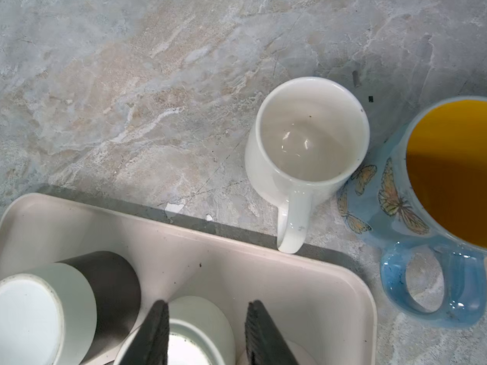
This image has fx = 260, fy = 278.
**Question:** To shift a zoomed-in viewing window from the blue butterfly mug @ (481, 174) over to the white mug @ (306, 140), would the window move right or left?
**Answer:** left

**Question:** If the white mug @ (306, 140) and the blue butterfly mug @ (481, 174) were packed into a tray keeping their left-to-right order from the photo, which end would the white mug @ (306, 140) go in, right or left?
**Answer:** left

